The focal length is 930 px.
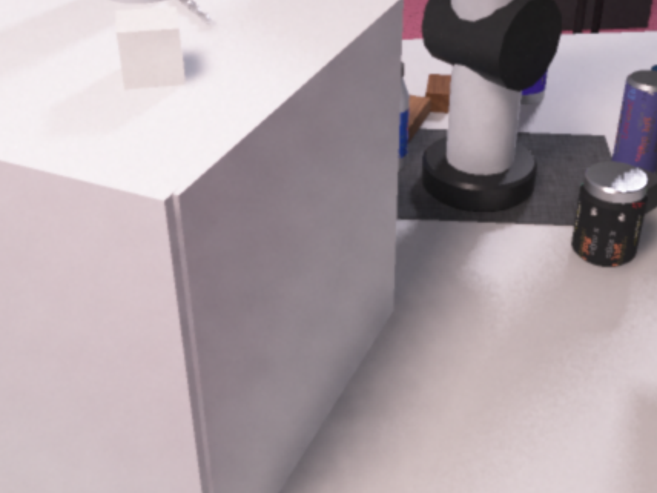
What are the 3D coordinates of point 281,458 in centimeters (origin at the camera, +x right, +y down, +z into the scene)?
(-3.5, 16.1, 71.6)

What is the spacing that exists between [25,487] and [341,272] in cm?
28.1

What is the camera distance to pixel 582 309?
2.972 feet

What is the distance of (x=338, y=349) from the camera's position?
781 mm

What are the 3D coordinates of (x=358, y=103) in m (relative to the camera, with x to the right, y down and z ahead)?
(0.022, -0.106, 0.692)

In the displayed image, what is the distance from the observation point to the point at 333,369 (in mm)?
782

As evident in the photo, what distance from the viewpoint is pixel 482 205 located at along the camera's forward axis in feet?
3.409

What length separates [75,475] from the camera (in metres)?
0.657

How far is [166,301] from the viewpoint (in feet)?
1.709

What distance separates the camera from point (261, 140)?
0.559 m

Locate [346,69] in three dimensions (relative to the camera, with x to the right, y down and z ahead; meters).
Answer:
(0.013, -0.124, 0.655)

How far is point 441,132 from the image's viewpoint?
1207mm

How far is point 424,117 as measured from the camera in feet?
4.030
